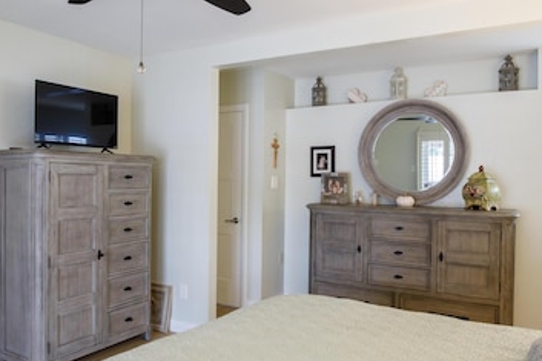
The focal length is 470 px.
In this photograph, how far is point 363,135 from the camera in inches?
179

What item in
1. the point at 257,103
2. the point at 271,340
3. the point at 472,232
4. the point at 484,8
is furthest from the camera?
the point at 257,103

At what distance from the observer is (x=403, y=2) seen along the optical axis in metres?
2.87

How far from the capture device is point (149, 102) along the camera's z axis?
4.08m

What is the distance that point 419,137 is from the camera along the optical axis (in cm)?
436

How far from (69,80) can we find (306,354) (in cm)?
294

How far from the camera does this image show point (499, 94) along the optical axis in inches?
161

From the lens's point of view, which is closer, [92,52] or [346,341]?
[346,341]

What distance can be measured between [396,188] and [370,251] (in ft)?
2.50

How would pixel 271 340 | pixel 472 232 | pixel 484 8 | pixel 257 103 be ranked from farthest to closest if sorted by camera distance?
pixel 257 103, pixel 472 232, pixel 484 8, pixel 271 340

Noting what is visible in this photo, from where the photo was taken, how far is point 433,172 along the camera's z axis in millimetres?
4294

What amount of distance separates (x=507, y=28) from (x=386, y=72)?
178 cm

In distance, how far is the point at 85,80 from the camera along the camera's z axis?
374 centimetres

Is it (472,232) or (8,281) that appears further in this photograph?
(472,232)

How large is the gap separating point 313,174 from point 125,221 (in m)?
2.10

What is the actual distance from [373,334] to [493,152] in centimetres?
275

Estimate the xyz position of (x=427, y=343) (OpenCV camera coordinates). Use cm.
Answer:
(59, 62, 186)

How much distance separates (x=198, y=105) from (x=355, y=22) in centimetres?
140

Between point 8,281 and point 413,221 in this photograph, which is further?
point 413,221

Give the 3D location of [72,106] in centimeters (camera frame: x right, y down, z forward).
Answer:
(-144, -54, 331)

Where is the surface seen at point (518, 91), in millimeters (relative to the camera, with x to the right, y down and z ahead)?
(1982, -722, 4039)

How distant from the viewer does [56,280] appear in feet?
9.58

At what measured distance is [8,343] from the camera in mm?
3018
